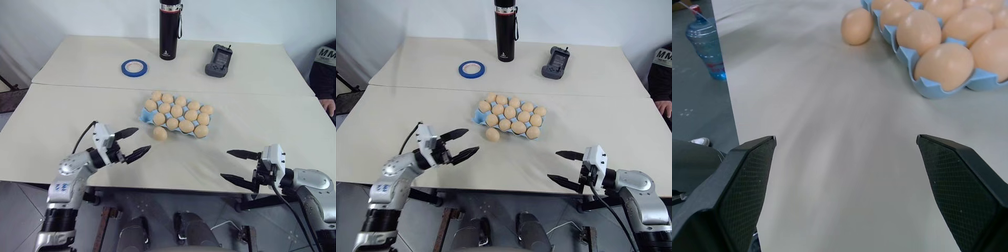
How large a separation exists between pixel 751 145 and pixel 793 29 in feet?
0.979

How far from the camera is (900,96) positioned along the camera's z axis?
202 millimetres

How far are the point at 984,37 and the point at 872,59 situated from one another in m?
0.111

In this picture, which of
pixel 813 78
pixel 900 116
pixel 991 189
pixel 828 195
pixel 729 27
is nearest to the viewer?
pixel 991 189

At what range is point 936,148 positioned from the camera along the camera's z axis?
8.8cm

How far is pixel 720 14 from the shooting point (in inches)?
16.24

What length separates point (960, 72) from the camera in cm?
16.8

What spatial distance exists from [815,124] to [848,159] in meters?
0.049

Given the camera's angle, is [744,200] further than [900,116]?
No

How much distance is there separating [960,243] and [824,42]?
279 millimetres

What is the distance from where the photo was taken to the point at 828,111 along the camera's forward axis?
19.8 centimetres

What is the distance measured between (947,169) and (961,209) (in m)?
0.015

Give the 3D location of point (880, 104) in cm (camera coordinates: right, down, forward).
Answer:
(4.0, -2.0, 19.7)

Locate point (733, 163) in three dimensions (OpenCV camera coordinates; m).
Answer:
(-0.034, 0.013, 0.068)

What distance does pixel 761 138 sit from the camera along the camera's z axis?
0.318ft

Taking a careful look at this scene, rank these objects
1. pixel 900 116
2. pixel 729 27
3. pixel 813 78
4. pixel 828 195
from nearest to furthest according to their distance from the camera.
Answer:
pixel 828 195 → pixel 900 116 → pixel 813 78 → pixel 729 27

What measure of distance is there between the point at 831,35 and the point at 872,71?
11.3cm

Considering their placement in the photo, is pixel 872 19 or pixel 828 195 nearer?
pixel 828 195

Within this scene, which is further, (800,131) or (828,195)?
(800,131)

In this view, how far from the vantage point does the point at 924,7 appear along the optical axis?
10.03 inches

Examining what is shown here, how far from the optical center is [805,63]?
26.0 centimetres

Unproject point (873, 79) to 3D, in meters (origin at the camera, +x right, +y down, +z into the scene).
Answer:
(0.039, -0.050, 0.224)

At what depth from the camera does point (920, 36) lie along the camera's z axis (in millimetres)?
197
